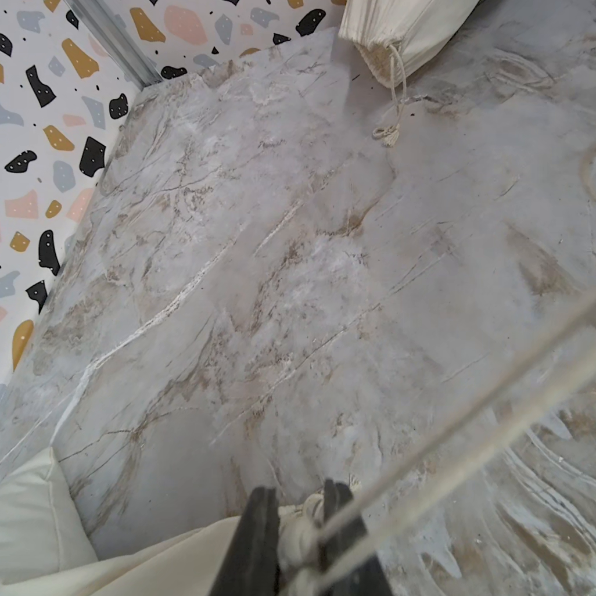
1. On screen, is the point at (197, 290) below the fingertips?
No.
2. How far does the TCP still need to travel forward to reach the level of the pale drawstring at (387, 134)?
31.2 centimeters.
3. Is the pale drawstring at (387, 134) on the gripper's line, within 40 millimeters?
No.
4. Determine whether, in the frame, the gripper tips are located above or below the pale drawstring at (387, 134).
Below.
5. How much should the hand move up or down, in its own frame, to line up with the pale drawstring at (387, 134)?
4.2 centimeters up.
